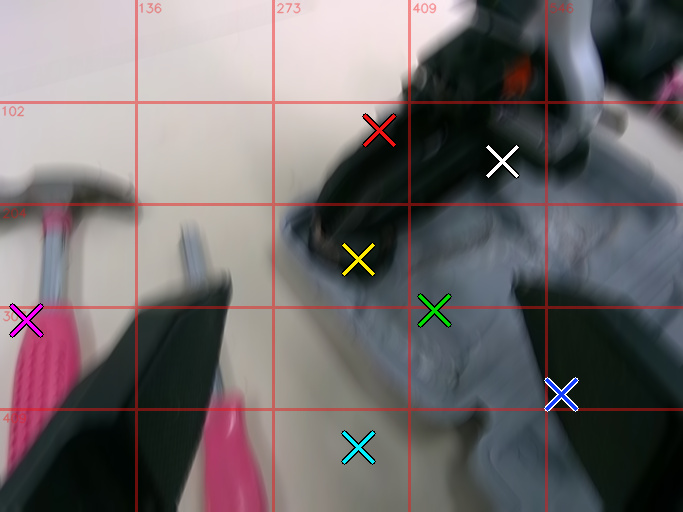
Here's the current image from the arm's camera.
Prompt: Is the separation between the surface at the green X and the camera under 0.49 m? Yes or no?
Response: Yes.

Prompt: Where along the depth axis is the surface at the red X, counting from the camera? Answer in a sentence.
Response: In camera coordinates, the surface at the red X has a depth of 0.181 m.

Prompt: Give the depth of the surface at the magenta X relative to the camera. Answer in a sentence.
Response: Measured from the camera, the surface at the magenta X is 0.198 m away.

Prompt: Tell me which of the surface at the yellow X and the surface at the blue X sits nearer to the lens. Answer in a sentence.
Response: Between the surface at the yellow X and the surface at the blue X, the one more in the foreground is the surface at the blue X.

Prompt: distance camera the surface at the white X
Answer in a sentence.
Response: The camera depth at the surface at the white X is 0.175 m.

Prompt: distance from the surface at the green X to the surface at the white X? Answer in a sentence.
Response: The 3D distance between the surface at the green X and the surface at the white X comes to 0.074 m.

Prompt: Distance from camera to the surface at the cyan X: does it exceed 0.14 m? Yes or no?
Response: Yes.

